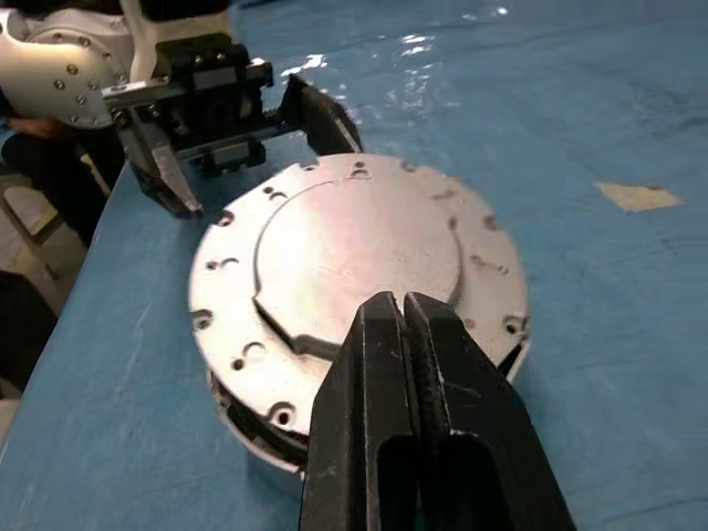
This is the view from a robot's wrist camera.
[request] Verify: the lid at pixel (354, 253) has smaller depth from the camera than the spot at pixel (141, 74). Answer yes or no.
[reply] Yes
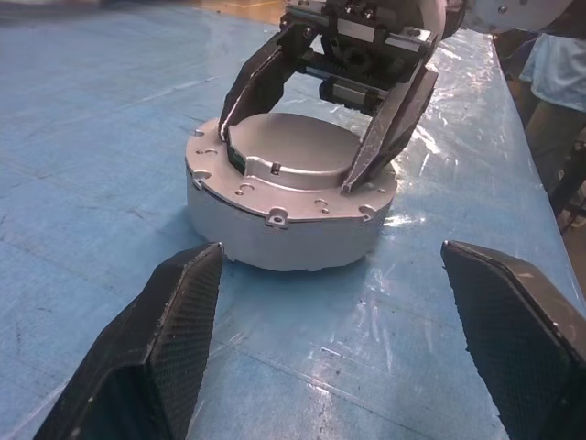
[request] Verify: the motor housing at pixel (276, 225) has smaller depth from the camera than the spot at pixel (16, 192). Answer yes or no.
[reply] Yes
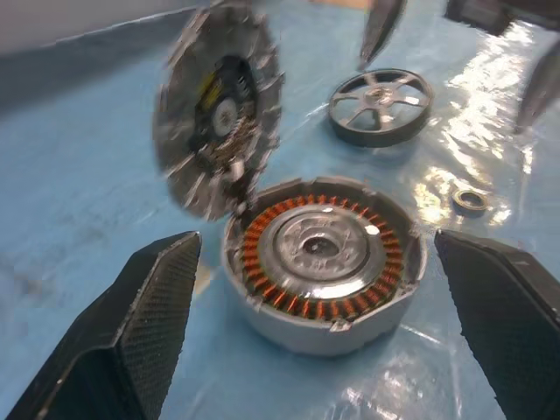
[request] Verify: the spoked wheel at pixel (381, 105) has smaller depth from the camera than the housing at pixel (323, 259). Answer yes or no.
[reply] No
